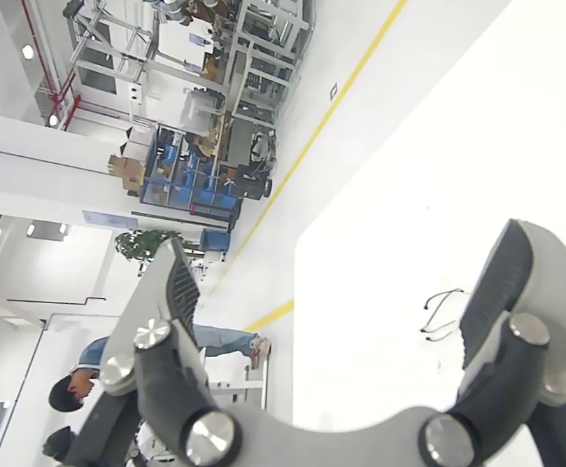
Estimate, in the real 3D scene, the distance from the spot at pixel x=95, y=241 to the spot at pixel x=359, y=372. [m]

7.123 metres

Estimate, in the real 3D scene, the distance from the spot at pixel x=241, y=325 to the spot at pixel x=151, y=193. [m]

2.778 metres

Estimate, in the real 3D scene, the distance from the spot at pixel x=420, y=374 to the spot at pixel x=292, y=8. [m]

4.247 metres

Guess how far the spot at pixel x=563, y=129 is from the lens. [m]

0.254 metres

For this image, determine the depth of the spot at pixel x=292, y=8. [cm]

355.7 centimetres

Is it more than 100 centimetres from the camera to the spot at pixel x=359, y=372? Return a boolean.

false

